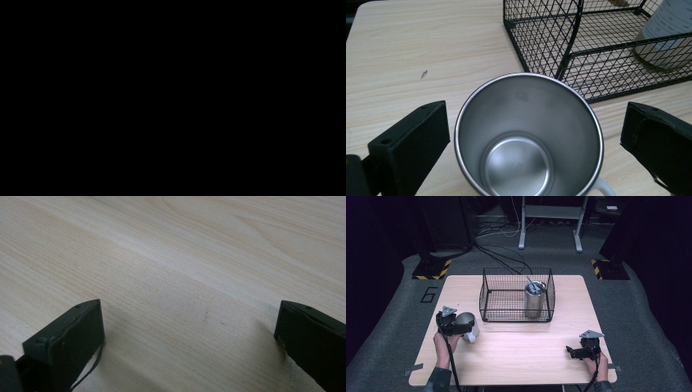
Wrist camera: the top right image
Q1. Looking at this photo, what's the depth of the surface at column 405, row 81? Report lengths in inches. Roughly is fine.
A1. About 9 in.

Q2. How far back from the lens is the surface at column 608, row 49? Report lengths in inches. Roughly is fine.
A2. Approximately 6 in.

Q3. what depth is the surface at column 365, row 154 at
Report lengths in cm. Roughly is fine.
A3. Close to 18 cm.

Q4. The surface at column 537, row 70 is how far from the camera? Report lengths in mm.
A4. Somewhere near 267 mm.

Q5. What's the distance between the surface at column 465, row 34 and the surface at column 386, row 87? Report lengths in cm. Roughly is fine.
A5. ~15 cm

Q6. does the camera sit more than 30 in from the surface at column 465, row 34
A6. no

